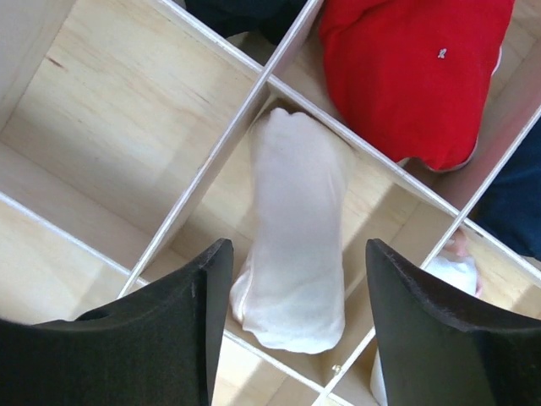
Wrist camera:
* **farther object (point column 254, row 288 | point column 72, row 139):** point column 72, row 139
* **depth at point column 466, row 221:** 6 inches
* **measured depth of point column 394, row 383:** 4 inches
* **point column 202, row 147 depth (from camera):** 8 inches
